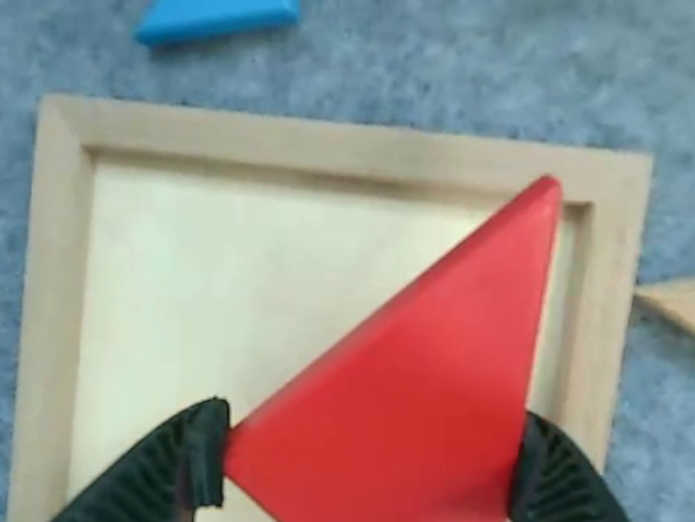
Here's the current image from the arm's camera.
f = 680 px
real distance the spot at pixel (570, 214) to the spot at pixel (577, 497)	59 mm
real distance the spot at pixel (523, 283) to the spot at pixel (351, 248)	51 mm
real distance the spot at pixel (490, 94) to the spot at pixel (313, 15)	40 mm
